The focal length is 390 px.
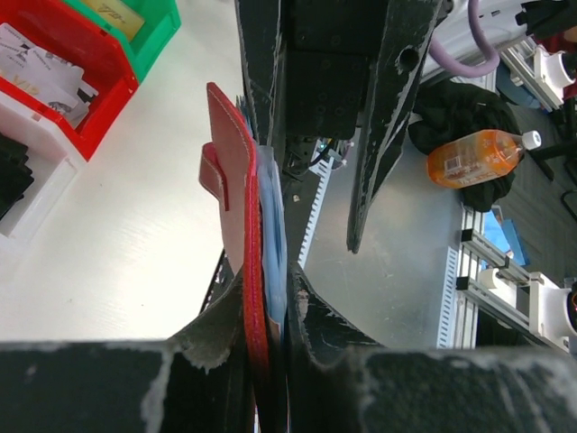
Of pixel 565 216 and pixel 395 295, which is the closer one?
pixel 395 295

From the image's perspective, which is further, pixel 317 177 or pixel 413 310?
pixel 413 310

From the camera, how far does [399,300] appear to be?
27.79 inches

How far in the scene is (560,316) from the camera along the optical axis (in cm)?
90.4

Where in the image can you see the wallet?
(235,180)

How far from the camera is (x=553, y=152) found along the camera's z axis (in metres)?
3.409

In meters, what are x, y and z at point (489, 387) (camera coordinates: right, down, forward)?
(0.017, 0.014, 0.033)

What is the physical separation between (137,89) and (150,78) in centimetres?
2.7

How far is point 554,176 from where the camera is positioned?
356.1 centimetres

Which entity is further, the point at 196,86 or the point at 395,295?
the point at 395,295

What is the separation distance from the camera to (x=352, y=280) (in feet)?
2.120

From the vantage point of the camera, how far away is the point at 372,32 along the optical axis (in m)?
0.175

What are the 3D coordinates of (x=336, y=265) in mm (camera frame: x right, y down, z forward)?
(77, 79, 633)

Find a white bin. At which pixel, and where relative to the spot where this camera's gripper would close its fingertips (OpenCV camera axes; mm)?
(23, 225), offset (-244, -10, 210)

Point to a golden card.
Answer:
[114,11]

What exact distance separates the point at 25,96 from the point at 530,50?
4.896 ft

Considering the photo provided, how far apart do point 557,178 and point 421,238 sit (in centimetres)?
358.7

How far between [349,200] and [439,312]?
29.7 centimetres

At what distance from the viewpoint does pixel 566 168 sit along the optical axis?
379.3 centimetres

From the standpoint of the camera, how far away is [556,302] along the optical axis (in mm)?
916
